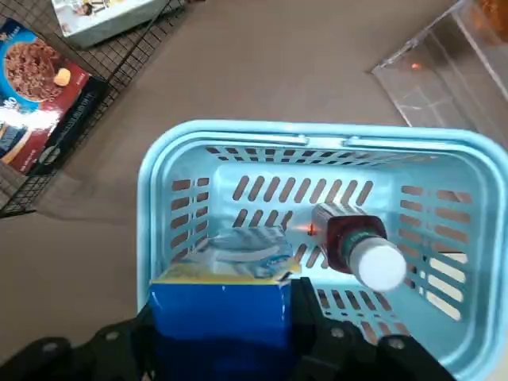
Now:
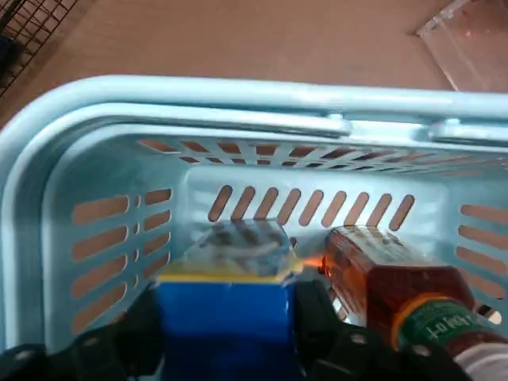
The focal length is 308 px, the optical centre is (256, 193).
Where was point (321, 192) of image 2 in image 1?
[309, 179]
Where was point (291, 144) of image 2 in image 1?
[283, 148]
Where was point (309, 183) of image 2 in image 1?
[301, 173]
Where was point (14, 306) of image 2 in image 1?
[154, 225]
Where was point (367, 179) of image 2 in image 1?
[339, 170]
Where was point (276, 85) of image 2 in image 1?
[274, 123]
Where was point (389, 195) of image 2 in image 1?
[355, 181]
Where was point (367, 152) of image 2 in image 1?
[323, 152]
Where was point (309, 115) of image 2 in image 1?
[289, 135]
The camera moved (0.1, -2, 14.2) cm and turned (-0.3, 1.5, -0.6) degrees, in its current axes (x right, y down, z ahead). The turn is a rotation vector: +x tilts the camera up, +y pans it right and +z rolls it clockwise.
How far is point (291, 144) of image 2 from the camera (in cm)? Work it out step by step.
Match in image 1: (283, 148)
Lens distortion: small
Without the rotation = (283, 148) rotated by (0.3, -1.5, 0.6) degrees = (275, 147)
Shift in x = 275 − 291 = -16 px
Pixels from centre = 275 − 256 = 19 px
Depth = (focal length × move right − pixels from centre × move ahead) ÷ shift = (308 × 0.1 − 19 × 14.2) ÷ (-16) = (30.8 − 269.8) ÷ (-16) = -239 ÷ (-16) = 14.9 cm
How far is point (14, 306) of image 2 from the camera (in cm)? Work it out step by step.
Match in image 1: (154, 225)
Lens distortion: small
Without the rotation = (154, 225) rotated by (0.3, -1.5, 0.6) degrees = (145, 223)
Shift in x = 145 − 14 = 131 px
Pixels from centre = 145 − 256 = -111 px
Depth = (focal length × move right − pixels from centre × move ahead) ÷ shift = (308 × 0.1 − (-111) × 14.2) ÷ 131 = (30.8 − (-1576.2)) ÷ 131 = 1607 ÷ 131 = 12.3 cm
